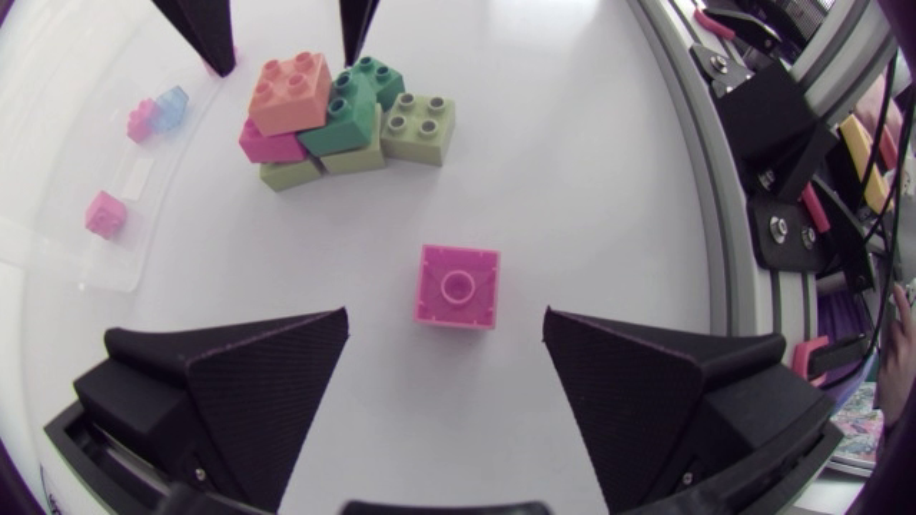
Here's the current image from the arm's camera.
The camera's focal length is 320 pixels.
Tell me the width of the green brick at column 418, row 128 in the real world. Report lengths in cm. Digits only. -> 3
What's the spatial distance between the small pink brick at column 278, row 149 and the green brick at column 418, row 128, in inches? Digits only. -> 3
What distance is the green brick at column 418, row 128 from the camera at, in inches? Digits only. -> 6
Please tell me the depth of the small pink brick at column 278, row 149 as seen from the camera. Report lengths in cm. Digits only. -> 14
